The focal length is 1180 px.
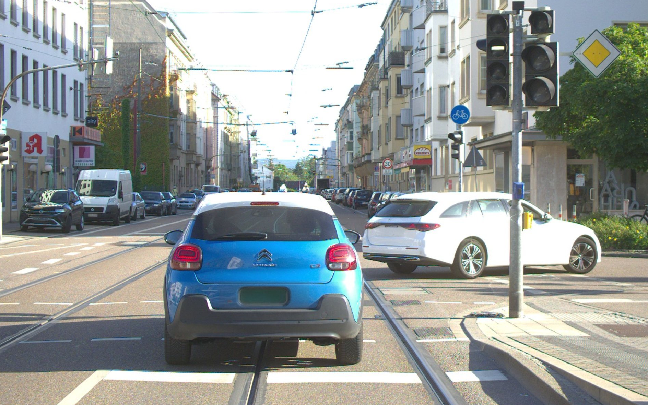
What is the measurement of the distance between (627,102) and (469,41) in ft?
98.7

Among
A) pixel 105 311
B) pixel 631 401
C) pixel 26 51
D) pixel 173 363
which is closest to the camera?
pixel 631 401

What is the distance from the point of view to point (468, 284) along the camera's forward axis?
19.0 meters

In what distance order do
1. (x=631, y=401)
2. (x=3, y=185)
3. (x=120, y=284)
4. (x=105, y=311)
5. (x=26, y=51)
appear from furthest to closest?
1. (x=26, y=51)
2. (x=3, y=185)
3. (x=120, y=284)
4. (x=105, y=311)
5. (x=631, y=401)

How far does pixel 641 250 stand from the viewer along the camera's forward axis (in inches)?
1149

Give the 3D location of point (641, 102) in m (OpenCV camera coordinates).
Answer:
(7.96, -2.49, 29.42)

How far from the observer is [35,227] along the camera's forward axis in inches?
1668

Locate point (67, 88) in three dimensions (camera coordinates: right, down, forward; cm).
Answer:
(-1280, -564, 5859)

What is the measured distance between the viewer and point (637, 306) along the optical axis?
51.3 ft

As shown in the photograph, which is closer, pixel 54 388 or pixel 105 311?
pixel 54 388

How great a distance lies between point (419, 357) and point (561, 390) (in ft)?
9.59

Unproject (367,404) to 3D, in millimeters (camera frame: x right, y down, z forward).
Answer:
(313, 1441, 8452)

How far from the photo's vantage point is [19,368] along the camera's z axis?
32.8 feet

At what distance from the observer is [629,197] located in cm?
3922

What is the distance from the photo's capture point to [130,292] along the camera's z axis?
56.8 ft

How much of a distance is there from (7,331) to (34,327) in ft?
1.73

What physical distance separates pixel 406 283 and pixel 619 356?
29.3ft

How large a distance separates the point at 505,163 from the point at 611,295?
29.9 meters

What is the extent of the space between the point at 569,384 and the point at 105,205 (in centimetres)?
4399

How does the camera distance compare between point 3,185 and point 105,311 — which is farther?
point 3,185

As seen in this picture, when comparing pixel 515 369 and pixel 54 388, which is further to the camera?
pixel 515 369

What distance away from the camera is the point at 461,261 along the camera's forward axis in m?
19.7

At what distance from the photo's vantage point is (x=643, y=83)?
28906 millimetres
